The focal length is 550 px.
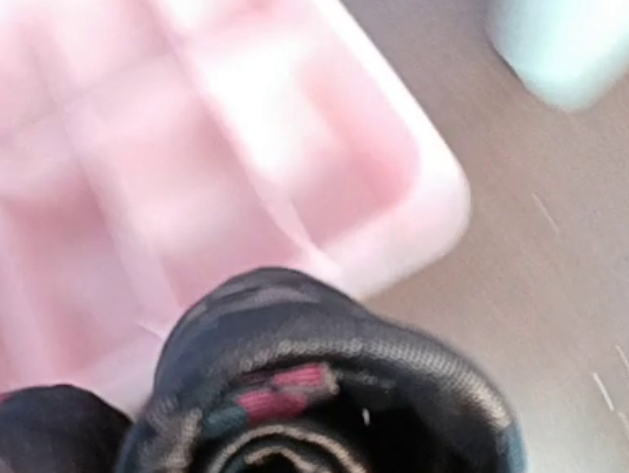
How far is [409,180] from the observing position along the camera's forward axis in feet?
0.81

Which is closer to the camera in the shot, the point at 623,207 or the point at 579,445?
the point at 579,445

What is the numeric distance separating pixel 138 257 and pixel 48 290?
0.05 m

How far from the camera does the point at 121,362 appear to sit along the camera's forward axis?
0.860 feet

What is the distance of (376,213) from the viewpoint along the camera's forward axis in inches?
11.49

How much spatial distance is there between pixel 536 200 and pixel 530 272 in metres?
0.04

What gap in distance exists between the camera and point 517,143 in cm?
31.8

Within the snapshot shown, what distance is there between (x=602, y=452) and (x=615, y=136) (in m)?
0.20

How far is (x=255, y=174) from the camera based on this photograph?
0.30 metres

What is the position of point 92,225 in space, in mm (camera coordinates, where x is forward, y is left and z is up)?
(285, 122, 7)

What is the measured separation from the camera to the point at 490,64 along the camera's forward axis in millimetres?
337

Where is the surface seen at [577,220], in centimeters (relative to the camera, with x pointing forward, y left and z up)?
(30.2, -15.7, 1.0)

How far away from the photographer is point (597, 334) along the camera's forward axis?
281 mm

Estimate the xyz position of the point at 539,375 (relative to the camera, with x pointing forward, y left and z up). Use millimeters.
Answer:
(273, -122, -73)

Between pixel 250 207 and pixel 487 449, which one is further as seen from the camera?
pixel 250 207

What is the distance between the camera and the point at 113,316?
27.1 centimetres

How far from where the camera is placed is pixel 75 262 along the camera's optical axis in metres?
0.28

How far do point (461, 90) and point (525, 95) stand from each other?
4.4 centimetres

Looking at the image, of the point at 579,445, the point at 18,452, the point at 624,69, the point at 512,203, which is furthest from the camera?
the point at 624,69

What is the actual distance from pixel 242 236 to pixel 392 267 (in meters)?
0.08

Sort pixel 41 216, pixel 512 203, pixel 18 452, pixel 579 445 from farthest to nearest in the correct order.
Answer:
pixel 512 203
pixel 41 216
pixel 579 445
pixel 18 452

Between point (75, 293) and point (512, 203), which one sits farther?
point (512, 203)

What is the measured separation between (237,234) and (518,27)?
0.21 m
